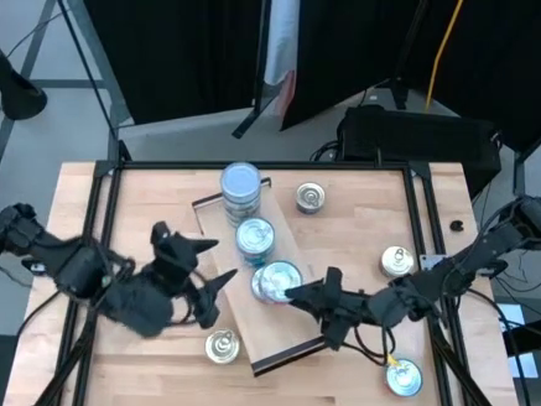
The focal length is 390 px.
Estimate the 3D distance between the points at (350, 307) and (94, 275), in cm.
44.6
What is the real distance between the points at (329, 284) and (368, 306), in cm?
9.8
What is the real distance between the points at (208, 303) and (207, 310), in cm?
0.9
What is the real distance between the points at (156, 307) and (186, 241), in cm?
11.1
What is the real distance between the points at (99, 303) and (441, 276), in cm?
56.8
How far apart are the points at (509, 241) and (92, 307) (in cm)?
65.4
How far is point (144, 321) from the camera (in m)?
0.483
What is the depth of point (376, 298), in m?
0.652
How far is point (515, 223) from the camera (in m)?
0.713
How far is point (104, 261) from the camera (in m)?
0.532
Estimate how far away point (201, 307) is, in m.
0.571
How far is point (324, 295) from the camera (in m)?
0.674
